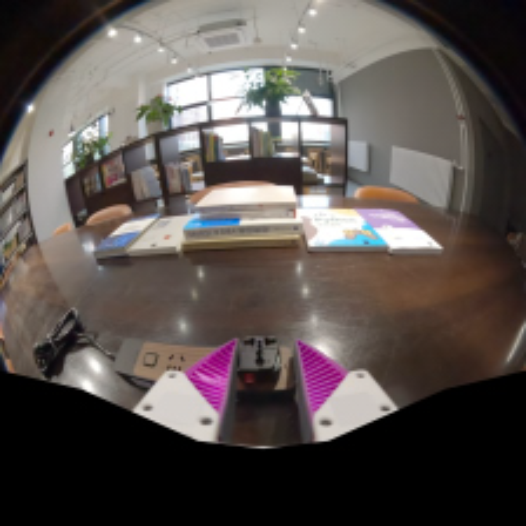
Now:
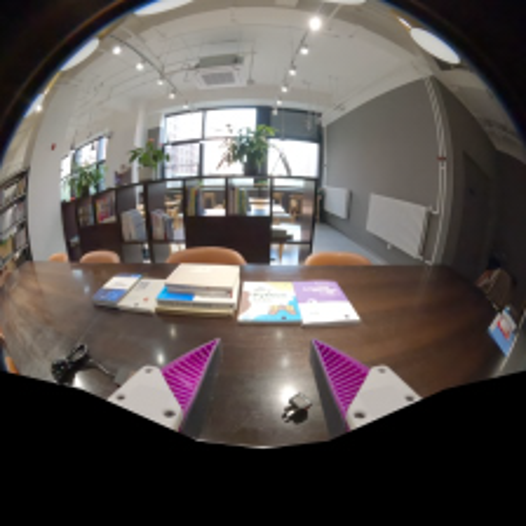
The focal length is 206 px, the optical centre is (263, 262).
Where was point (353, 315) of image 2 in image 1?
[435, 244]
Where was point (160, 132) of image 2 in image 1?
[164, 99]
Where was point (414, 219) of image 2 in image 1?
[440, 172]
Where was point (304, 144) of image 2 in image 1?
[317, 100]
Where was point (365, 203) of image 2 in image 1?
[386, 155]
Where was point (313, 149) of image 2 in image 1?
[326, 104]
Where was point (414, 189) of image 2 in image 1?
[437, 143]
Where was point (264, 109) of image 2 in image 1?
[272, 68]
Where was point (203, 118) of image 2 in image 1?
[208, 82]
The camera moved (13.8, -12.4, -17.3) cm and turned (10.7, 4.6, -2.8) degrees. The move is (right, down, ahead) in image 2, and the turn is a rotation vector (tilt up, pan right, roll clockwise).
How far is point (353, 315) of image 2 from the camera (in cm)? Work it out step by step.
In image 1: (435, 244)
Lens distortion: too large to triangulate
Estimated depth ~ 62.1 cm
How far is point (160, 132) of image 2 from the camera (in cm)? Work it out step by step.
In image 1: (164, 99)
Lens distortion: too large to triangulate
Estimated depth ~ 497.2 cm
